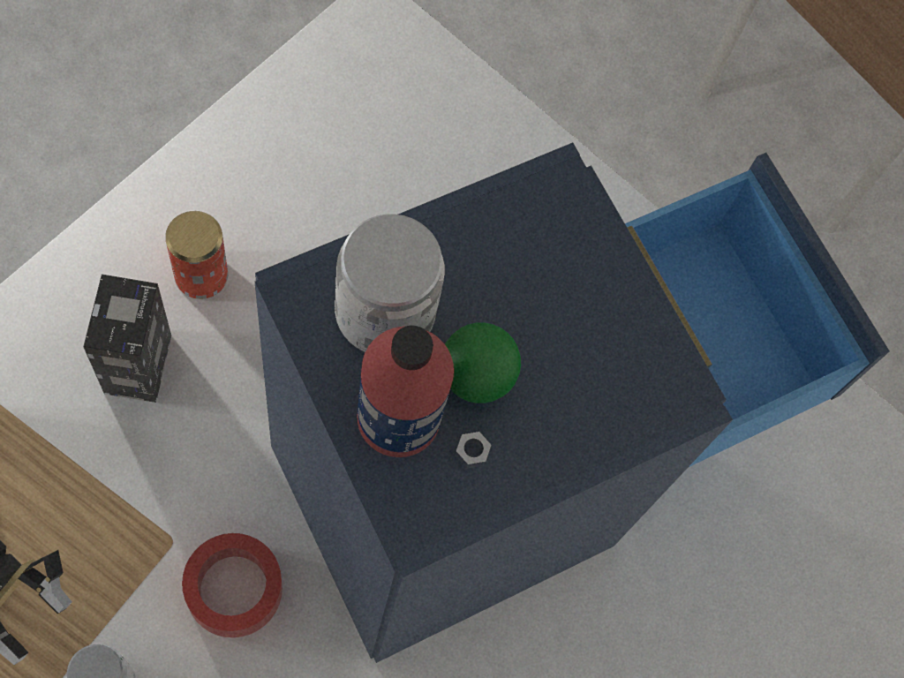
**Question:** Could you estimate how far the nut at (x=477, y=440) is from the camera? Tell me briefly.
**Answer:** Approximately 1.17 metres.

**Question:** Which of the bottle at (x=403, y=390) or the can at (x=197, y=254) is the shorter distance from the camera? Answer in a sentence.
**Answer:** The bottle is closer to the camera.

**Question:** How far does the surface at (x=878, y=301) lie from the point of view of this shot? Tell me briefly.
**Answer:** 2.77 metres from the camera.

**Question:** What's the depth of the surface at (x=119, y=533) in this frame? Tell me briefly.
**Answer:** 1.63 metres from the camera.

**Question:** Find the real distance, not the image one, between the can at (x=197, y=254) and the surface at (x=118, y=668). Tell me briefly.
**Answer:** About 0.48 metres.

